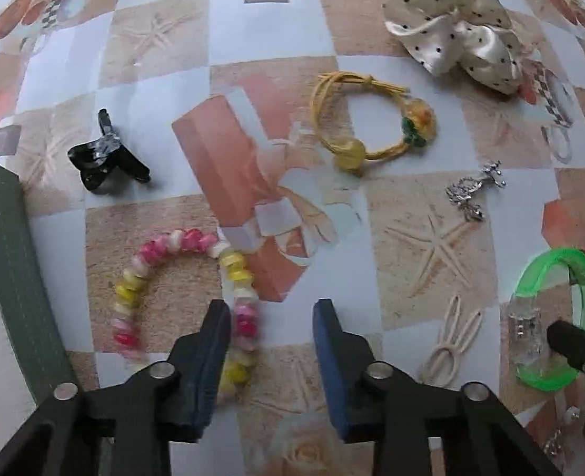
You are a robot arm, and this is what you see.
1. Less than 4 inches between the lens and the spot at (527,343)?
No.
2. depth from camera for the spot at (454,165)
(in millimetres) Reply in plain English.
From where the picture was taken, the spot at (454,165) is about 141 millimetres away.
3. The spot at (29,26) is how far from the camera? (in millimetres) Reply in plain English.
The spot at (29,26) sits 139 millimetres from the camera.
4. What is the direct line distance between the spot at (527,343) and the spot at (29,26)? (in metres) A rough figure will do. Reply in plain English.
The 3D distance between the spot at (527,343) and the spot at (29,26) comes to 0.38 metres.
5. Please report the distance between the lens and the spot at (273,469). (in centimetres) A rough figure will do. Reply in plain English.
The spot at (273,469) has a depth from the camera of 12 centimetres.
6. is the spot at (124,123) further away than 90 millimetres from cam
Yes.
